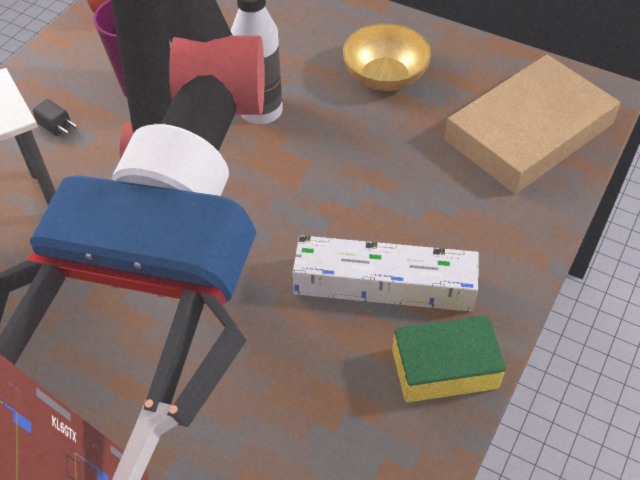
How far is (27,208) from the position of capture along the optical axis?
0.90 meters

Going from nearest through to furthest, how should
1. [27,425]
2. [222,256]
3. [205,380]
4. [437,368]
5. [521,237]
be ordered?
1. [27,425]
2. [205,380]
3. [222,256]
4. [437,368]
5. [521,237]

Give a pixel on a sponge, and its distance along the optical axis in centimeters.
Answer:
[447, 358], 74.2 centimeters

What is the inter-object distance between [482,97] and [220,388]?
1.465 feet

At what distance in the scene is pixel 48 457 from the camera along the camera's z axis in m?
0.41

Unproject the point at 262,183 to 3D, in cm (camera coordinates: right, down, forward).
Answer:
(-6.3, -6.2, 92.1)

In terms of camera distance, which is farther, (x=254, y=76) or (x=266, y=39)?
(x=266, y=39)

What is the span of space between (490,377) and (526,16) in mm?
828

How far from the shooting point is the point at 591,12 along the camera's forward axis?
1317mm

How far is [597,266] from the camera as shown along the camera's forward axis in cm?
180.0

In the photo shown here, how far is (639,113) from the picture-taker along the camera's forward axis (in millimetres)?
998

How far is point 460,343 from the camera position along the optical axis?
0.75 meters

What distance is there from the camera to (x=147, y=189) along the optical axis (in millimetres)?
512

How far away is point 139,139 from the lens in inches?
20.72

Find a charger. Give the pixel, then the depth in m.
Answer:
(52,117), 0.950 m

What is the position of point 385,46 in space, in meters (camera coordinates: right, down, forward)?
(0.082, -0.241, 1.041)

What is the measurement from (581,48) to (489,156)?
571 mm

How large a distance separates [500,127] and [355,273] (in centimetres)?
25.8

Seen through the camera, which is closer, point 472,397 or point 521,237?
point 472,397
